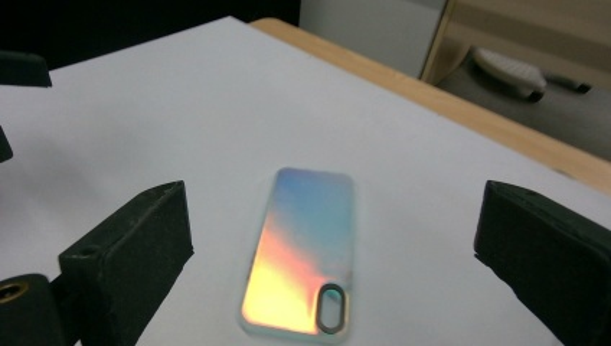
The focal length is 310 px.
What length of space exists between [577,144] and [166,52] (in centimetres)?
169.1

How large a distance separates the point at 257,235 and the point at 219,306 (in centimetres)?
6.1

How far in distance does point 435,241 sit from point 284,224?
12.7 centimetres

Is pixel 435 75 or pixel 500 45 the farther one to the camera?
pixel 435 75

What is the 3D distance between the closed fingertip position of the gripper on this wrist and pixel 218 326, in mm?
147

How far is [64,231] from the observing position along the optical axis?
24.4cm

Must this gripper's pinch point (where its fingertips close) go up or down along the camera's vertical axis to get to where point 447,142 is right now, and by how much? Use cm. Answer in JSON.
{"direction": "up", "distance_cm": 4.1}

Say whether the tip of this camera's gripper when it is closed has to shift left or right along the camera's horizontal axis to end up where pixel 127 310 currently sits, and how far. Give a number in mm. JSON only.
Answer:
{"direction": "left", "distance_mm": 46}

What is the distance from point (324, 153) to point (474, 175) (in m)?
0.155

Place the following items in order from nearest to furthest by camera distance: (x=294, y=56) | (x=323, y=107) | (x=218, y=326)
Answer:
(x=218, y=326) < (x=323, y=107) < (x=294, y=56)

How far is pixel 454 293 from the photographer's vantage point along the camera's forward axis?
0.757 ft

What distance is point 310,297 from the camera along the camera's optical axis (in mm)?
221

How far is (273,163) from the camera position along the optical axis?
313 millimetres

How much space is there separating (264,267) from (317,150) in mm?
141

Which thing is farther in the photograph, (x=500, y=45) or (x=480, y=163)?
(x=500, y=45)

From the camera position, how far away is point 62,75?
15.68 inches

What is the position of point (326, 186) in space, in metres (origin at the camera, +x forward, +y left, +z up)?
(0.296, -0.020, -0.013)

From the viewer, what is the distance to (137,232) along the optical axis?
6.7cm

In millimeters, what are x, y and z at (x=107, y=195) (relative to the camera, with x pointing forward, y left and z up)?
(272, 173, -20)

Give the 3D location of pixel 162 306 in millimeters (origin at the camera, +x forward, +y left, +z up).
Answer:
(211, 97, -91)

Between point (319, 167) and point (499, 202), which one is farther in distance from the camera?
point (319, 167)

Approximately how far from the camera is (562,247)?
2.62 inches

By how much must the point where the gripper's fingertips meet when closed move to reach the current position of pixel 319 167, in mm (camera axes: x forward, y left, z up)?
(201, -6, 11)

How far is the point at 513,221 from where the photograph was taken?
0.258 ft

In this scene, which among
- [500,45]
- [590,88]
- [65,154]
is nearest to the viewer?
[65,154]

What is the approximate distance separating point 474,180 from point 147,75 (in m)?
0.413

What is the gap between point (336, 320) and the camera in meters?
0.212
